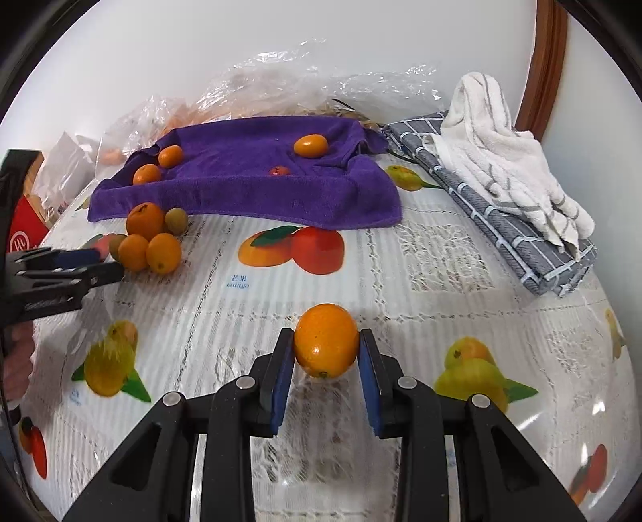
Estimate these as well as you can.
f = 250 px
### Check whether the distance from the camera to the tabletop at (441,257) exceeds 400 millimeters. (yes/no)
No.

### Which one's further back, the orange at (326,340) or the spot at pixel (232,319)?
The spot at pixel (232,319).

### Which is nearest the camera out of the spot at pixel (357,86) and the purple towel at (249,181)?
The purple towel at (249,181).

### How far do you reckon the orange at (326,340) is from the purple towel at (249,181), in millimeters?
158 millimeters.

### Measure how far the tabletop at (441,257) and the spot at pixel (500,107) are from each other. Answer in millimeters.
218 millimeters.

